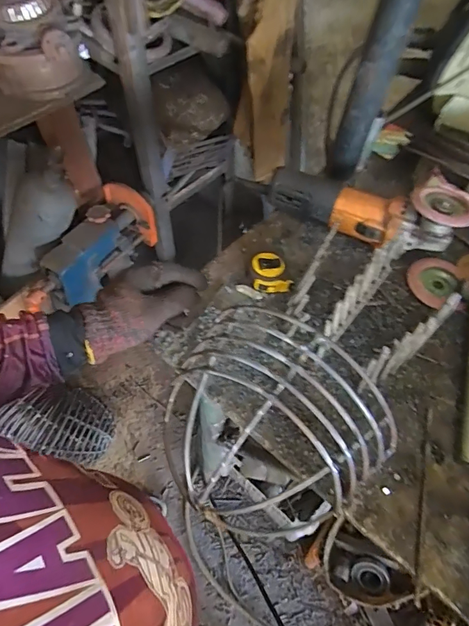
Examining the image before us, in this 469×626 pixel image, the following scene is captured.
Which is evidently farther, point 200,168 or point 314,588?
point 200,168

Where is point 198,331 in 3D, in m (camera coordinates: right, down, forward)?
(-0.045, 0.023, 0.530)

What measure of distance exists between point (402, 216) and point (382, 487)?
34.1 centimetres

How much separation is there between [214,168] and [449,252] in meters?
1.01

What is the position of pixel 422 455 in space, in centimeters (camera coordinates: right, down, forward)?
(21.0, 15.9, 46.3)

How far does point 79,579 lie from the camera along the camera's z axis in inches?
10.20

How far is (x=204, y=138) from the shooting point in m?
1.30

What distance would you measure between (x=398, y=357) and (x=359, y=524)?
0.18m

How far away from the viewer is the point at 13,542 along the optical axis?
0.24 metres

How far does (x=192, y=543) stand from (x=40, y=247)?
3.089 ft

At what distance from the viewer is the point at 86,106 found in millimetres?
1388

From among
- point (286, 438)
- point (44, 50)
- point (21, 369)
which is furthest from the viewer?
point (44, 50)

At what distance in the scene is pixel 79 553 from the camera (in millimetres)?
272

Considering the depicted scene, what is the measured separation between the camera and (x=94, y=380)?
145.4 cm

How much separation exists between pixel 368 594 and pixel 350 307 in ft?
2.77

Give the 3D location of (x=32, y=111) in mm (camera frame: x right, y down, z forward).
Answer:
(-465, -468, 979)

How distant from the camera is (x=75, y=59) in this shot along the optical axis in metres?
0.98

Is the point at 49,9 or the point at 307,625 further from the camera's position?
the point at 307,625

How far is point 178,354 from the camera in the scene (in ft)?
1.67

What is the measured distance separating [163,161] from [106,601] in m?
1.22

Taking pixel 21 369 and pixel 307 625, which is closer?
pixel 21 369

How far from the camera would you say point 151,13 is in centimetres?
104.2

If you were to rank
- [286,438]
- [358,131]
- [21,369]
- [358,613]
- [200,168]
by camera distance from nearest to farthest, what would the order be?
1. [21,369]
2. [286,438]
3. [358,131]
4. [358,613]
5. [200,168]
